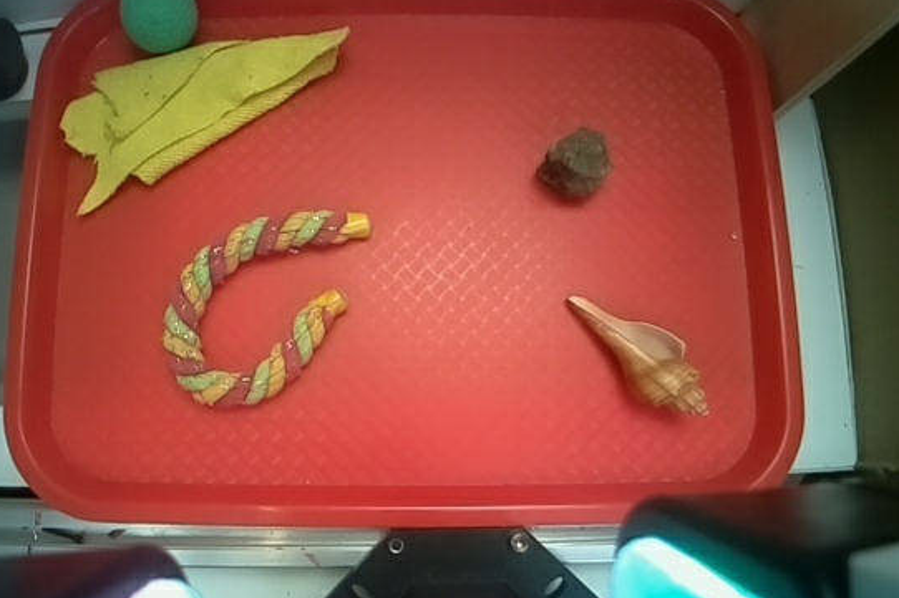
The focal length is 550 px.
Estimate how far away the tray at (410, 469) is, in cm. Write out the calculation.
Physical size ≈ 41.0 cm
Edges: (17, 249), (785, 249)
Apparent size = 785 - 17 = 768 px
Depth = focal length · physical size / apparent size = 550 · 41.0 / 768 = 29.4 cm
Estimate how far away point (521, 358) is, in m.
0.29
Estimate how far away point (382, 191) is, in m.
0.29
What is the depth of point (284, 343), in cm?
27.4
